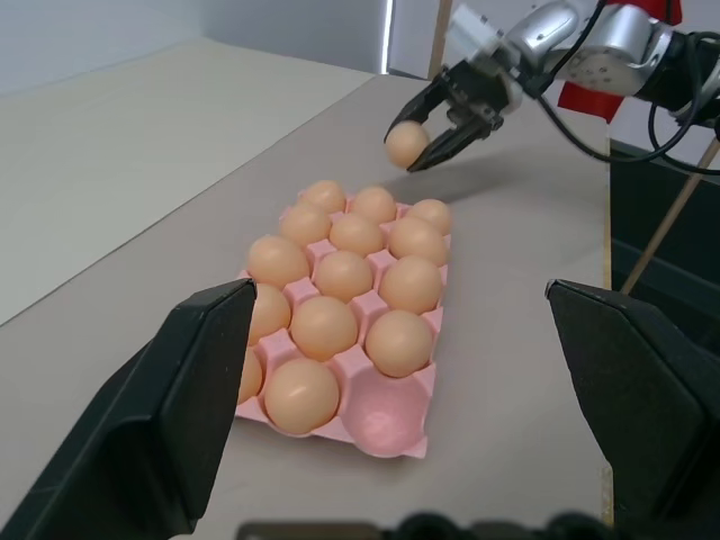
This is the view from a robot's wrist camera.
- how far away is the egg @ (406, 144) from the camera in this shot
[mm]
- Around 396 mm.
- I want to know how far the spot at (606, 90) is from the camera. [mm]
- I'd estimate 384 mm.
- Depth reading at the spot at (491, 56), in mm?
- Its depth is about 351 mm.
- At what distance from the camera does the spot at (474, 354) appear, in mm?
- About 297 mm.
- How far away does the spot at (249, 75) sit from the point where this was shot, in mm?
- 705 mm from the camera.
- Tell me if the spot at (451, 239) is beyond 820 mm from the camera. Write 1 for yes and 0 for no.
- 0
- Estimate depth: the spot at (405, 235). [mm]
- The depth is 315 mm.
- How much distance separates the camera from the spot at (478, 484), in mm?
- Estimated at 226 mm.
